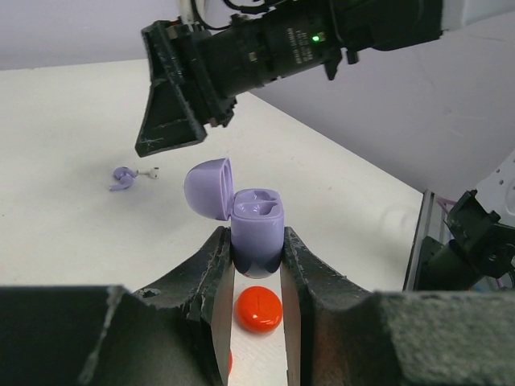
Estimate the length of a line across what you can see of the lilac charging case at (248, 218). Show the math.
True size ≈ 4.7 cm
Edge pixels: (206, 162), (279, 260)
Size in the image = √((279 − 206)² + (260 − 162)²) = 122 px
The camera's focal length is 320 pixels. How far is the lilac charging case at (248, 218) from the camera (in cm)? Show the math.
Distance = focal length × true size ÷ size in the image = 320 × 4.7 ÷ 122 = 12.3 cm
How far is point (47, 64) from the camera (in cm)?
58.3
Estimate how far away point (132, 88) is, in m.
0.61
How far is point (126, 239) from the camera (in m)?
0.35
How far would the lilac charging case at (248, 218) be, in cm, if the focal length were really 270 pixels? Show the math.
Distance = focal length × true size ÷ size in the image = 270 × 4.7 ÷ 122 = 10.4 cm
